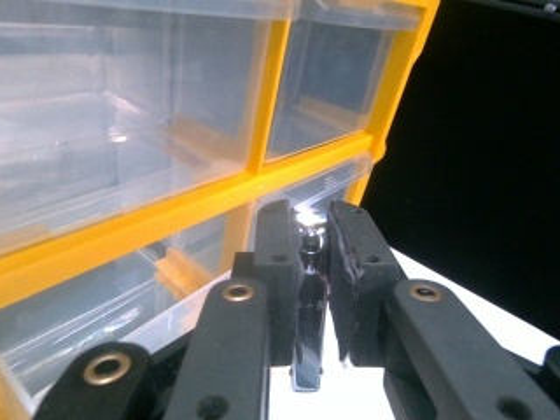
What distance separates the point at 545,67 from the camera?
0.91m

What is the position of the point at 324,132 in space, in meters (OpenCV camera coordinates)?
(0.026, -0.046, 0.227)

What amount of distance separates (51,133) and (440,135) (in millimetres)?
1113

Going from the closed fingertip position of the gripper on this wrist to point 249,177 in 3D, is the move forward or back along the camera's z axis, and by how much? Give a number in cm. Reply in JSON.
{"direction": "forward", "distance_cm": 6.8}

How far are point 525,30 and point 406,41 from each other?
35.28 inches

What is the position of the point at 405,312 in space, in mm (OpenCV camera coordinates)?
(22, 18, 66)

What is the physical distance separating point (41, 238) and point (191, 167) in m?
0.06

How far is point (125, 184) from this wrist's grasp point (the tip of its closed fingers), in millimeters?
67

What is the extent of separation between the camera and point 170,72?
0.423 feet

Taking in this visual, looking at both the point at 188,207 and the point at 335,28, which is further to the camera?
the point at 335,28

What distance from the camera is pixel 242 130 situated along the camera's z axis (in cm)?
16.9

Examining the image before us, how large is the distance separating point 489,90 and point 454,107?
9.0 cm

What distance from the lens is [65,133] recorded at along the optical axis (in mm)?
109

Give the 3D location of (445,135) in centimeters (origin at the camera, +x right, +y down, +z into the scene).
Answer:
(46.1, -20.8, 106.7)

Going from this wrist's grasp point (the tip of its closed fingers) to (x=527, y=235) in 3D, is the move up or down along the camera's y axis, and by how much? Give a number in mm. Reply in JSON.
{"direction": "down", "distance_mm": 61}

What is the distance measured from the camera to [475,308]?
0.47 metres

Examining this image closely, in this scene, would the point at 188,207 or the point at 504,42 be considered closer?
the point at 188,207

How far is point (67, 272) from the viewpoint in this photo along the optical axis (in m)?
0.12

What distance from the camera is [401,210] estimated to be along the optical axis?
3.954 feet

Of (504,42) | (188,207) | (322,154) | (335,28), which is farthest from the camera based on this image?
(504,42)

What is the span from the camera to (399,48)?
0.24m

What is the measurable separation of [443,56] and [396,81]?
2.955ft

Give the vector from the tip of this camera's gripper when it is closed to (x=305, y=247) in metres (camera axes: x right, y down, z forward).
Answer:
(-0.001, 0.002, -0.020)

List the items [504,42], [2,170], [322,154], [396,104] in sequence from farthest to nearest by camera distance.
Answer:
[504,42], [396,104], [322,154], [2,170]

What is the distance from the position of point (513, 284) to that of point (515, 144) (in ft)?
1.30

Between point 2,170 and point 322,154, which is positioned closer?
point 2,170

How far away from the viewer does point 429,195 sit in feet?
3.74
